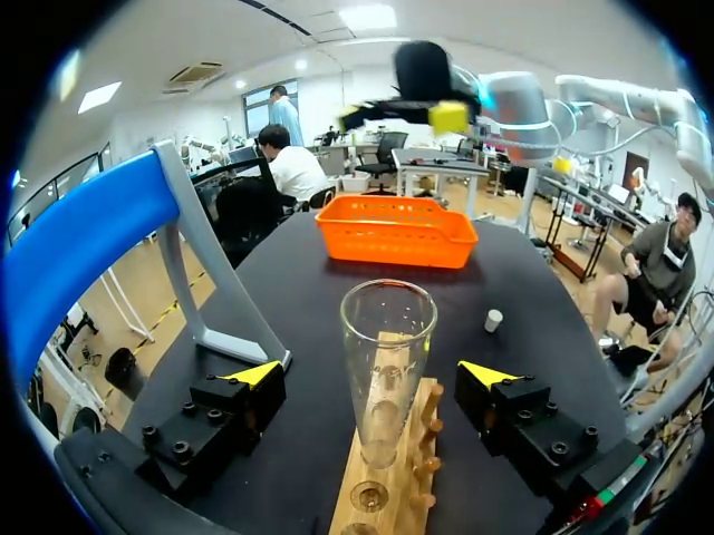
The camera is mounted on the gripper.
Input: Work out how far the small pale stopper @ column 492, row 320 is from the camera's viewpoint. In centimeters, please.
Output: 28.8 cm
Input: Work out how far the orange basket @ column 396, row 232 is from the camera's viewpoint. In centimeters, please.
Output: 38.9 cm
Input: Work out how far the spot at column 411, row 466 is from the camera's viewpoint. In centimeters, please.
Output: 15.5 cm
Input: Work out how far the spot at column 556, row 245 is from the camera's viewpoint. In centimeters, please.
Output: 209.7 cm
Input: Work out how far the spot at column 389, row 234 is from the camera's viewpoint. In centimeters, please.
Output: 39.4 cm
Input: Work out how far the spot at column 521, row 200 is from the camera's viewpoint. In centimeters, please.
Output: 364.5 cm
